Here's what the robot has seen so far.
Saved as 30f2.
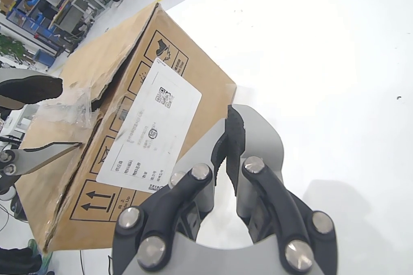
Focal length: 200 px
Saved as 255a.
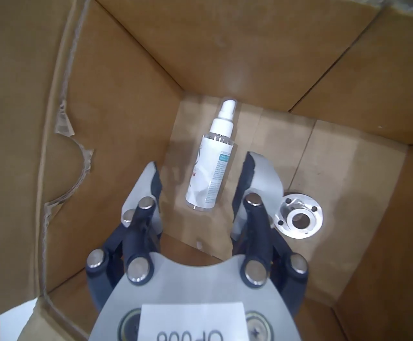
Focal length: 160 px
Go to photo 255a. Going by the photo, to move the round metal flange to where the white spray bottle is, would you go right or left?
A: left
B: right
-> A
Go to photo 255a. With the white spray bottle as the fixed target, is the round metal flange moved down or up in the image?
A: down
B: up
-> B
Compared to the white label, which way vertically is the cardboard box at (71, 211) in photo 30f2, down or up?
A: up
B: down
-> B
